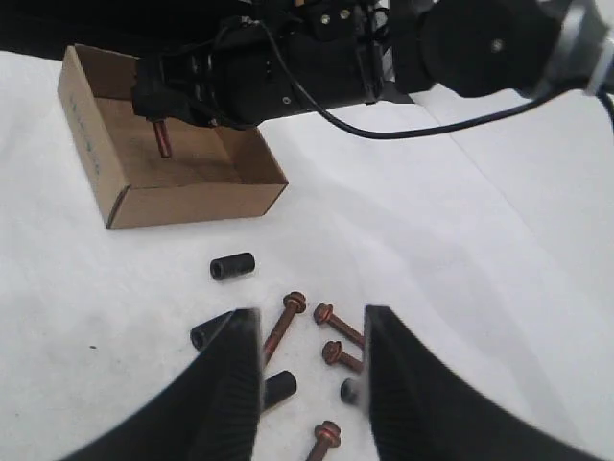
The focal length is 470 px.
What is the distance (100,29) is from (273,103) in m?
0.285

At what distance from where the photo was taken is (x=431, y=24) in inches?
10.44

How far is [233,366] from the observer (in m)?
0.087

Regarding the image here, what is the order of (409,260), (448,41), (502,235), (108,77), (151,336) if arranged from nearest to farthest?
(448,41), (151,336), (108,77), (409,260), (502,235)

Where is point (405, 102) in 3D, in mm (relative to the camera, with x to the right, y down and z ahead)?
(166, -184, 809)

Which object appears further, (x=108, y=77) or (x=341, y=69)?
(x=108, y=77)

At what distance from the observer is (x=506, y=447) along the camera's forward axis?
6.2cm

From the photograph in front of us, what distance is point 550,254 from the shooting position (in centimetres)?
71.1

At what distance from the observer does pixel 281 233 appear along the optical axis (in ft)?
1.449

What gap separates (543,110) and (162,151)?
0.560 m

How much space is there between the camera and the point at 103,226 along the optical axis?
1.145 feet

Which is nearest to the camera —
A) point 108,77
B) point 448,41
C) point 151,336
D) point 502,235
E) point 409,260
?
point 448,41

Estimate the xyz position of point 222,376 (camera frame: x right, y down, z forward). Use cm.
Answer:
(-1.5, 2.9, 8.4)

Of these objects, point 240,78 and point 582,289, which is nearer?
point 240,78

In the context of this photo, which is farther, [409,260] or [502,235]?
[502,235]

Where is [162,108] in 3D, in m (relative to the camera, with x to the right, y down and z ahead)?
(-0.106, -0.075, 0.348)

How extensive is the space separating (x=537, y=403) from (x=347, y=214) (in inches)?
10.47

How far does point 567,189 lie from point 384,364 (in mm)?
691

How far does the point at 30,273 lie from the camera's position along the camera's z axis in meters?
0.300

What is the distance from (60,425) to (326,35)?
0.871ft

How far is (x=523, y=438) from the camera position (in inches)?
2.53

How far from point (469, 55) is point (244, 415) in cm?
23.6

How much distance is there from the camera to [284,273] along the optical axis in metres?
0.412
